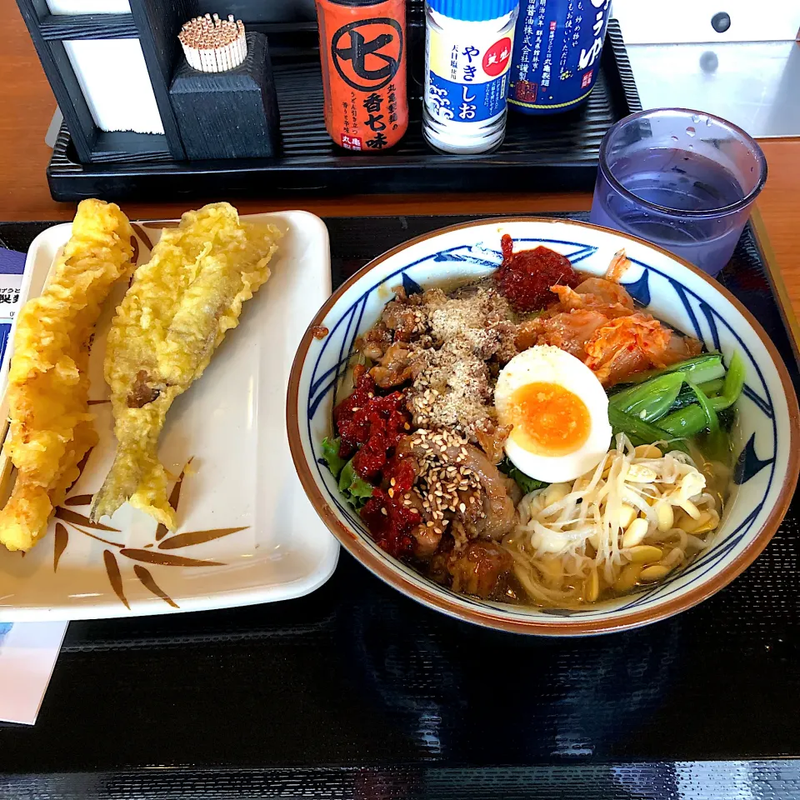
Q: Where along the depth axis is the toothpick holder, counting from the camera?
A: 46.2 centimeters.
Q: Where along the depth axis is the black lacquer tray seen at column 393, row 169, counting from the camera?
A: 48.8 centimeters.
Q: Where along the depth axis is the fish tempura seen at column 174, row 340, counting from the camera?
A: 41.4 centimeters.
Q: Where along the depth axis is the boiled egg half, counting from the camera?
A: 37.6 centimeters.
Q: Where along the depth axis is point column 668, row 669, counting from the camera?
A: 35.6 centimeters.
Q: Where along the depth axis is the clear drinking glass, counting from the camera?
A: 44.9 centimeters.
